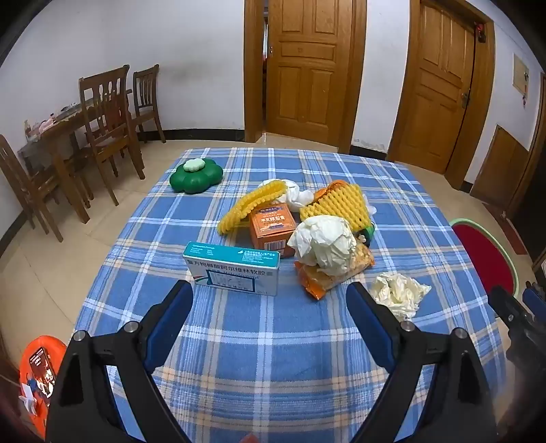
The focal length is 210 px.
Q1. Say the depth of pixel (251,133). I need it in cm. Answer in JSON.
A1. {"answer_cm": 185.0}

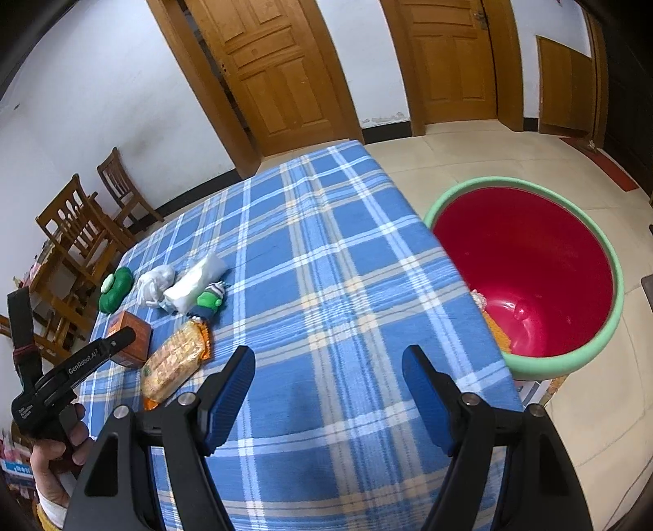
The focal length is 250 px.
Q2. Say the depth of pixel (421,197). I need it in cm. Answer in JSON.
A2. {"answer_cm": 107.1}

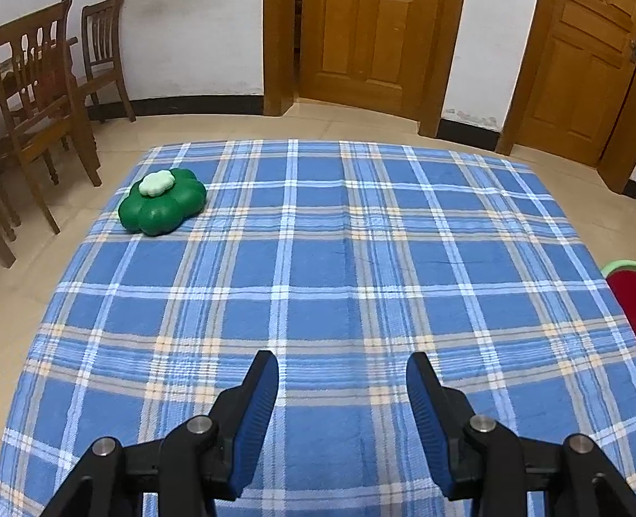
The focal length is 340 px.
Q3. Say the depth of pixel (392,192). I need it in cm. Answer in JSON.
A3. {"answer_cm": 35.9}

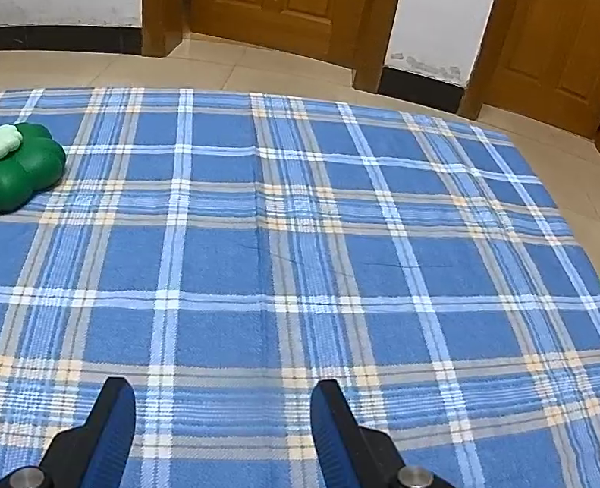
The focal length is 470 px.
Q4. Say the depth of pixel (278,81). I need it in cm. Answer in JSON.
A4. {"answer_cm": 174.2}

